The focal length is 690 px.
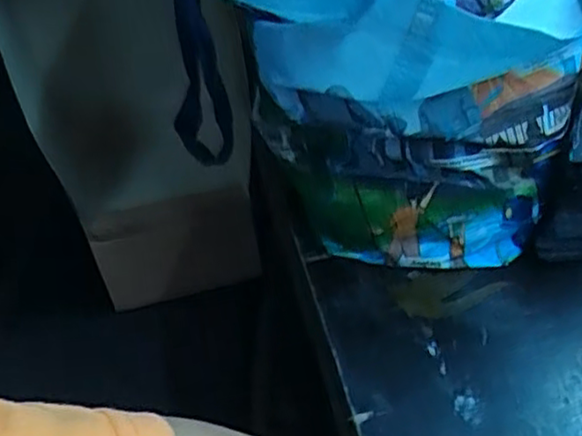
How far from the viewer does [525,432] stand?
1.180ft

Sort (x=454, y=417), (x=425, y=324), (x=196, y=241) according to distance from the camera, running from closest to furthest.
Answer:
(x=454, y=417), (x=425, y=324), (x=196, y=241)

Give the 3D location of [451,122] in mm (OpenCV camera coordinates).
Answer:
(95, -56, 399)

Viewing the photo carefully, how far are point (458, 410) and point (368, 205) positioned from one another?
0.470ft

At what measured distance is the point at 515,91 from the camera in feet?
1.31

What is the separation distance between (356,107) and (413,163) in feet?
0.20

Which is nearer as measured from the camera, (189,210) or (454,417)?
(454,417)

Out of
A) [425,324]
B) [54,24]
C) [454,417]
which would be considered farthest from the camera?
[54,24]

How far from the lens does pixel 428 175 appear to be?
1.408 feet

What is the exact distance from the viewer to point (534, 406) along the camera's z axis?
37.0 centimetres

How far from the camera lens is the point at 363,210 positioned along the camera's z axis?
17.83 inches

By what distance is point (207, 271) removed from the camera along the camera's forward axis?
76.4 centimetres

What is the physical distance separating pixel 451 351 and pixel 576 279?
101mm

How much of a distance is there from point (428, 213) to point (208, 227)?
31.8 cm

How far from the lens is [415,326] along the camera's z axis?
1.410 ft

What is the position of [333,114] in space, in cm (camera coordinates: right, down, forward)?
(2.6, -6.1, 40.8)

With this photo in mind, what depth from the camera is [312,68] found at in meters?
0.39

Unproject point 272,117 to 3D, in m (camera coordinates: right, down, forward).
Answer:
(-0.012, -0.066, 0.456)

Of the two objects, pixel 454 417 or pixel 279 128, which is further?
pixel 279 128

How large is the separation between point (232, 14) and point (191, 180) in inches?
10.88

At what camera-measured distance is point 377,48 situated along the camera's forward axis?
0.35 metres

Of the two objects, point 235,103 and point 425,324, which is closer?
point 425,324

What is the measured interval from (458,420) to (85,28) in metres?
0.45
